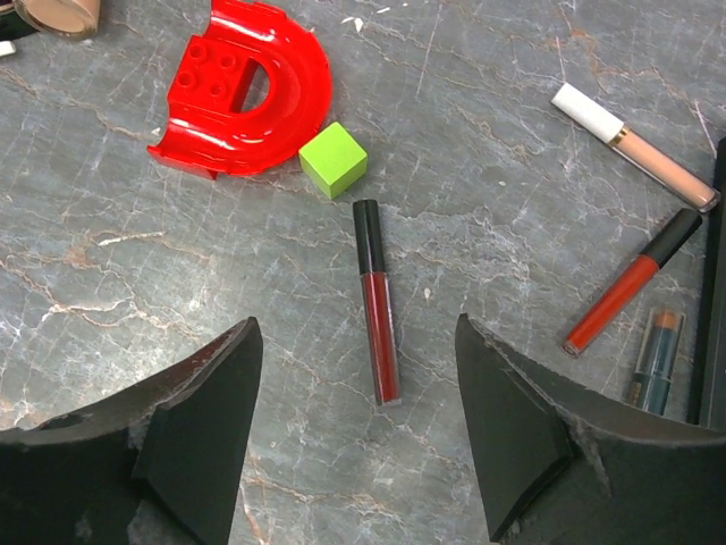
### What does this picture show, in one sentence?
A black two-fingered gripper is over a grey marbled surface scattered with slim tubes, a green cube and a curved red toy-like piece.

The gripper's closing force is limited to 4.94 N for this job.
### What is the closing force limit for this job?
4.94 N

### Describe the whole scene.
Several small objects lie on a grey, marble-patterned surface, including slim cosmetic-style tubes, a green cube and a curved red plastic piece with studs. Two black gripper fingers reach in from the bottom, on either side of a dark red tube with a black cap. A long black object runs along the right edge.

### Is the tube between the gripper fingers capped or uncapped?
Capped

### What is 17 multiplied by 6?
102

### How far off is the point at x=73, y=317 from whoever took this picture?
245 mm

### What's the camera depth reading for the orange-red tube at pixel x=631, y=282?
253 mm

